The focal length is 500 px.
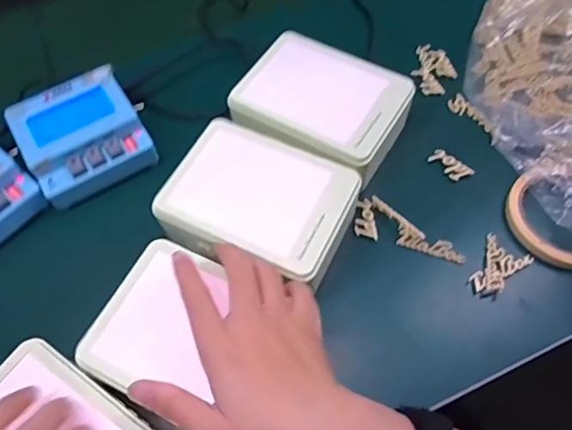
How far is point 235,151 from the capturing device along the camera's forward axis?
407 millimetres

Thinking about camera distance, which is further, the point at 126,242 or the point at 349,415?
the point at 126,242

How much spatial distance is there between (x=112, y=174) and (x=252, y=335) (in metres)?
0.227

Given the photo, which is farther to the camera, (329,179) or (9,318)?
(9,318)

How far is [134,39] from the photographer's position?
0.642 metres

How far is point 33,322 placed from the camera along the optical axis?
1.439ft

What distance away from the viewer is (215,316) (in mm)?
300

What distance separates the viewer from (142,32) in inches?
25.24

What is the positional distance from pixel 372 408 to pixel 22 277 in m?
0.329

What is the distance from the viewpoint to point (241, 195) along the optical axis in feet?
1.263

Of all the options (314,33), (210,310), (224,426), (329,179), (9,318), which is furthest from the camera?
(314,33)

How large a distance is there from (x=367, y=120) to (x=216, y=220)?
0.155 metres

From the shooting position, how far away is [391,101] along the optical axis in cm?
43.0

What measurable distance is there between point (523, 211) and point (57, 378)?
0.375m

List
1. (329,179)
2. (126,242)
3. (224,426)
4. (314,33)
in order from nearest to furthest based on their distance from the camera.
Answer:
(224,426)
(329,179)
(126,242)
(314,33)

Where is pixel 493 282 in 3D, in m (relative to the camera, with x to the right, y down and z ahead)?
(0.162, 0.053, 0.388)

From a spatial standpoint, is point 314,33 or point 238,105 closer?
point 238,105

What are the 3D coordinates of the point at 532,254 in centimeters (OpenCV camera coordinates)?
(20.1, 3.2, 40.5)

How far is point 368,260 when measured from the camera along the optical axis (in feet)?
1.378

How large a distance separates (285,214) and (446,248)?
0.453 ft

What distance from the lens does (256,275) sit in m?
0.330

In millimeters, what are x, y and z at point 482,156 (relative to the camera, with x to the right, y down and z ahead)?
(177, -53, 447)

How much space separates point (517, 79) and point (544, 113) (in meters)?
0.057
